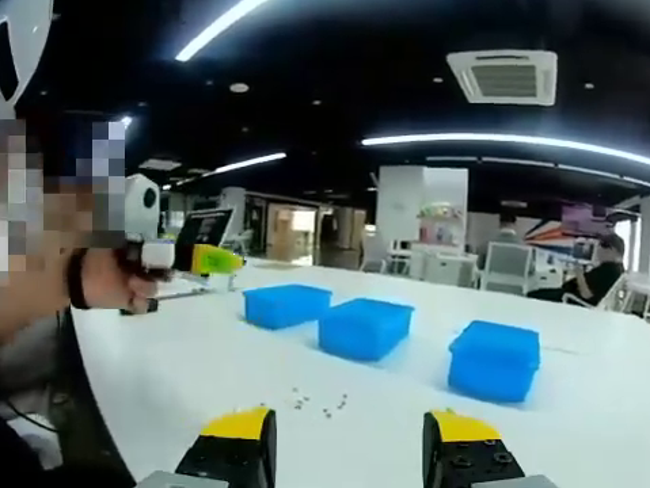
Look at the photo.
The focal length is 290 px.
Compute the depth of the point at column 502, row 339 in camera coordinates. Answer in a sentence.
Seen from the camera, the point at column 502, row 339 lies at a depth of 383 mm.
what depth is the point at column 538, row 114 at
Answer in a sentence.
Relative to the camera, the point at column 538, row 114 sits at a depth of 2171 mm.
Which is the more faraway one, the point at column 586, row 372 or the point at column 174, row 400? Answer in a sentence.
When the point at column 586, row 372 and the point at column 174, row 400 are compared by camera distance, the farther is the point at column 586, row 372.
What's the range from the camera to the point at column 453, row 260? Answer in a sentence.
The picture puts the point at column 453, row 260 at a depth of 3107 mm.
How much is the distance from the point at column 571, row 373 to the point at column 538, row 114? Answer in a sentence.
Taking depth into account, the point at column 571, row 373 and the point at column 538, row 114 are 3056 mm apart.
